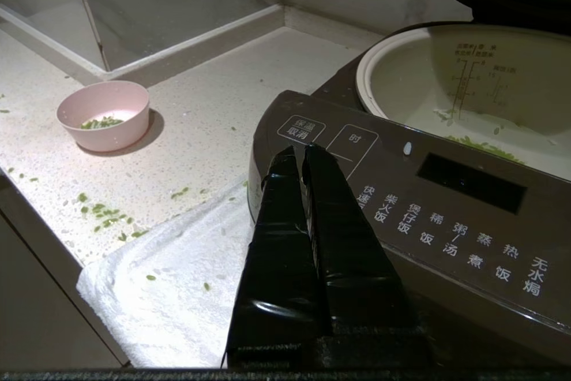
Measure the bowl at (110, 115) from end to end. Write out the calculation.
Physical size ≈ 12.2 cm
Endpoints: (57, 117), (148, 115)
Apparent size = √((148 − 57)² + (117 − 115)²) = 91 px
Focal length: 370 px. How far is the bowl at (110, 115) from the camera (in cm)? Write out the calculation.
Distance from the camera = focal length × physical size ÷ apparent size = 370 × 12.2 ÷ 91 = 49.6 cm
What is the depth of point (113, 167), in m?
0.473
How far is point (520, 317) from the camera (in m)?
0.128
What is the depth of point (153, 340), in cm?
30.6
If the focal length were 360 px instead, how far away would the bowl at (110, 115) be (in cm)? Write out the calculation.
Distance from the camera = focal length × physical size ÷ apparent size = 360 × 12.2 ÷ 91 = 48.3 cm
